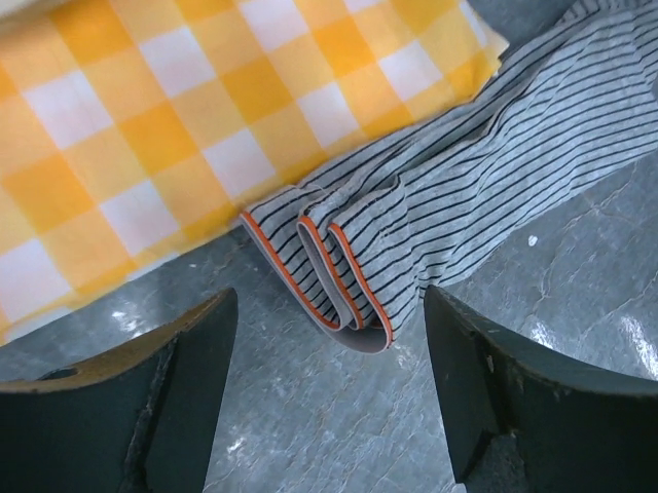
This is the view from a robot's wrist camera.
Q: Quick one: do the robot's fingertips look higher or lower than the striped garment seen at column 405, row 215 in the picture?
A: In the picture, the robot's fingertips appear lower than the striped garment seen at column 405, row 215.
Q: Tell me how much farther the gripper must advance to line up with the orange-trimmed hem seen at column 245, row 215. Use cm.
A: Approx. 4.0 cm.
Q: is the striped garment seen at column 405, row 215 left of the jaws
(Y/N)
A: N
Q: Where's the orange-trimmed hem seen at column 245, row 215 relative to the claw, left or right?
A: Left, that's it.
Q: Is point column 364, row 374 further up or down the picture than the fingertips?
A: In the picture, point column 364, row 374 appears further down.
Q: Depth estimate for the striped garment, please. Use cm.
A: Roughly 18.4 cm.
